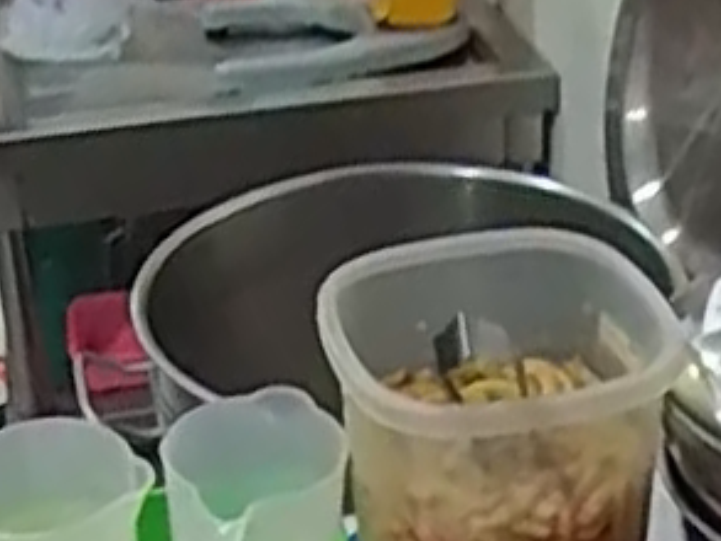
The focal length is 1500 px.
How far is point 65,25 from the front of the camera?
1471mm

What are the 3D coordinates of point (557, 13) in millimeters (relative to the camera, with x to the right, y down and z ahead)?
(183, -239, 1396)

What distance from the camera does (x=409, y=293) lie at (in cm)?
79.2

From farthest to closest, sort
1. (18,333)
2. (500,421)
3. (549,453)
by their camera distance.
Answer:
(18,333)
(549,453)
(500,421)

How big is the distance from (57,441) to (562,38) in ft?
2.51

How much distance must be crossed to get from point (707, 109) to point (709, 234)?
0.314 ft

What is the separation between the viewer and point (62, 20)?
146.8 centimetres

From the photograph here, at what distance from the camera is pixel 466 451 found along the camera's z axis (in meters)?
0.74

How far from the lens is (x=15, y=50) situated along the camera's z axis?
1.50 meters

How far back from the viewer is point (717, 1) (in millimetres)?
1113

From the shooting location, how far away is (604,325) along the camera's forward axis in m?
0.78

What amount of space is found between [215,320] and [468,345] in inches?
28.09

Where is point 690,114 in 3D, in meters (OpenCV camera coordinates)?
(0.244, -0.116, 1.117)

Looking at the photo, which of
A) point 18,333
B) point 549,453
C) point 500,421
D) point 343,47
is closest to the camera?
point 500,421

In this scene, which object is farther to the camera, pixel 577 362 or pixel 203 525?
pixel 577 362

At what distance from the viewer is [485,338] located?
0.63 meters

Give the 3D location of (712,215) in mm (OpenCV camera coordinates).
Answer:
(248, -39, 1069)

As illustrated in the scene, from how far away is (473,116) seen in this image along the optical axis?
57.11 inches

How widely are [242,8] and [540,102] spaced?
0.31 metres

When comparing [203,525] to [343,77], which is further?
[343,77]

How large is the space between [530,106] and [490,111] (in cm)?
3.8

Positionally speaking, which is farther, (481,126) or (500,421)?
(481,126)

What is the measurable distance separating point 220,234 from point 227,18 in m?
0.32
